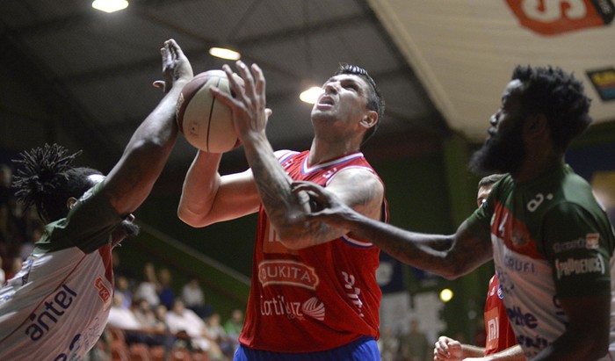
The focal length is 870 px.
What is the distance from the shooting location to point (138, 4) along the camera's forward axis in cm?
1750

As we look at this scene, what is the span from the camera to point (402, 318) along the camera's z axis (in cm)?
2016

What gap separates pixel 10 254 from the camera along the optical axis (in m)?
15.6

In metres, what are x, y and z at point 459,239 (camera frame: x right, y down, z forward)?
(0.68, 0.26, 3.89)

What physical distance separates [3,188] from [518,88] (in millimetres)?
14335

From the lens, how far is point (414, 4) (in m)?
15.7

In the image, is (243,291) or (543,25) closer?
(543,25)

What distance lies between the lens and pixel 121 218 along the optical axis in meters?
4.14

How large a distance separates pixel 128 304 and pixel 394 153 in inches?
356

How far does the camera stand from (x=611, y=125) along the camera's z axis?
1916 cm

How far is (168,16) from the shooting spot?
712 inches

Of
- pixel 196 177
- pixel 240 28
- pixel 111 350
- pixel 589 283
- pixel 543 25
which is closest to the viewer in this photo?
pixel 589 283

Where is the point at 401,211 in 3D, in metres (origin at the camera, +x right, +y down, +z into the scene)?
(2.34, 0.76, 21.56)

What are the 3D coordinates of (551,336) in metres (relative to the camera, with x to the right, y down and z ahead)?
(0.93, 0.60, 3.33)

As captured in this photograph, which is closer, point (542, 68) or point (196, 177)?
point (542, 68)

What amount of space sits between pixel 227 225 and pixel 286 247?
18.8 meters

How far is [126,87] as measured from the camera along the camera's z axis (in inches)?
814

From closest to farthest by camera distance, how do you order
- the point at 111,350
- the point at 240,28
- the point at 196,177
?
the point at 196,177 < the point at 111,350 < the point at 240,28

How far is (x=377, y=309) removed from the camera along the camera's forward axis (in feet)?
15.7

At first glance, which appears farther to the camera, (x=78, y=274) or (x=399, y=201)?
(x=399, y=201)

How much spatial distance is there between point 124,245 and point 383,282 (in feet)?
21.2

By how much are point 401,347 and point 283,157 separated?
48.0 feet

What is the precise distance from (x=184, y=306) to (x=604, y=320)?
1557cm
